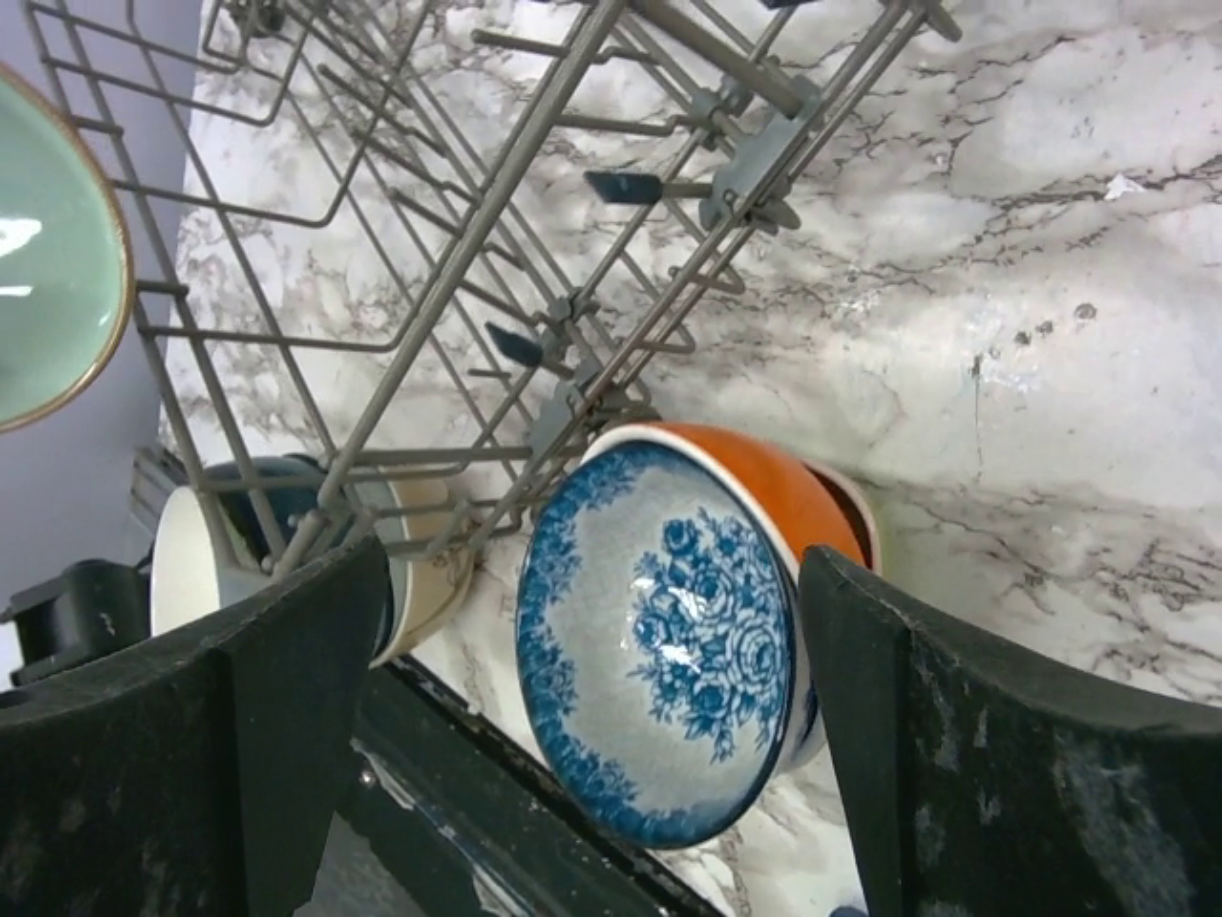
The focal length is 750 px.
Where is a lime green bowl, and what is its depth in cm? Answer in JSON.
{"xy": [65, 249], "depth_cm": 22.8}
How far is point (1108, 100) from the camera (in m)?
0.23
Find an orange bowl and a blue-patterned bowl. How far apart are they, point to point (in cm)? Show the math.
Orange bowl: pixel (791, 505), depth ≈ 20.2 cm
Blue-patterned bowl: pixel (659, 654), depth ≈ 27.4 cm
Difference in the image plane ≈ 6.6 cm
Depth difference = 27.4 − 20.2 = 7.2 cm
Total distance = √(difference in the image plane² + depth difference²) = √(6.6² + 7.2²) = 9.8 cm
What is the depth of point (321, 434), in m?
0.46
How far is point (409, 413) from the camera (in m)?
0.46
